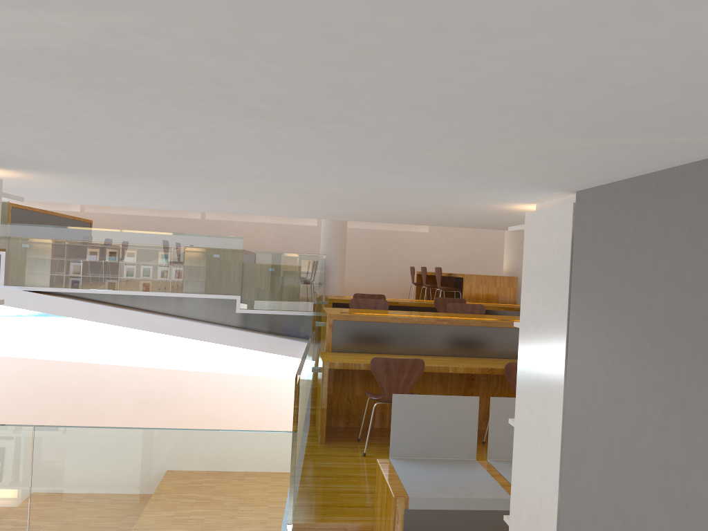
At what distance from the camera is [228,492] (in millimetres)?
2961

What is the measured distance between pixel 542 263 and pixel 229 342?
6519 millimetres

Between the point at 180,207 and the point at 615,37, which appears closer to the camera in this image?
the point at 615,37

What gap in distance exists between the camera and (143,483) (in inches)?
115

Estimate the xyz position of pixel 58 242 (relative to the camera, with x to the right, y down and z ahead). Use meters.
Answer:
(-3.65, -0.29, 7.57)

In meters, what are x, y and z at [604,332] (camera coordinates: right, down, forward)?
(0.61, 0.16, 1.48)

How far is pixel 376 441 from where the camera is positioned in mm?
4649

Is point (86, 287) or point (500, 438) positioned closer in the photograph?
point (500, 438)

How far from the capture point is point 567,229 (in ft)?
5.64

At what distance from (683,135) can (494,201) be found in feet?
3.37

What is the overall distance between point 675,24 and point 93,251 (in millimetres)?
7923

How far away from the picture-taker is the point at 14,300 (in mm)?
7445

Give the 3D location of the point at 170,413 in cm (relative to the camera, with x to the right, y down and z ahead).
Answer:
(-346, 280, 1156)

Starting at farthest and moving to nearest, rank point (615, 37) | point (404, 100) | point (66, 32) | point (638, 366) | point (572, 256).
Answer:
point (572, 256)
point (638, 366)
point (404, 100)
point (66, 32)
point (615, 37)

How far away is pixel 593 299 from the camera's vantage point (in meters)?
1.55

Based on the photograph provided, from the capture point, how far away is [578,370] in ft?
5.27

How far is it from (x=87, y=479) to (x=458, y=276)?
6466 mm

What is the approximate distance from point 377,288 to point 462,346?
6814 mm

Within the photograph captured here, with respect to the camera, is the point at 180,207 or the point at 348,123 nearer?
the point at 348,123

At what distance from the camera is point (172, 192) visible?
2.25m

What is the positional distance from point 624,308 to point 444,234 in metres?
10.8

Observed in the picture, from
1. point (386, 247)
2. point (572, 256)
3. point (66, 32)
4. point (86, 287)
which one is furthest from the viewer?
point (386, 247)

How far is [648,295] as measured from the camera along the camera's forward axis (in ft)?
4.31
